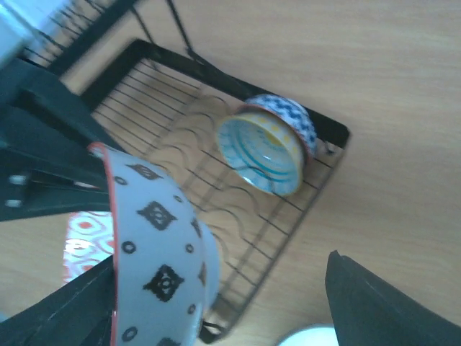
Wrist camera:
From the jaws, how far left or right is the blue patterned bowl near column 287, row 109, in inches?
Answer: 2.4 in right
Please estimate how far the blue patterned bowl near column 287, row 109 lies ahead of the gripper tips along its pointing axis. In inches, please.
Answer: 9.3 in
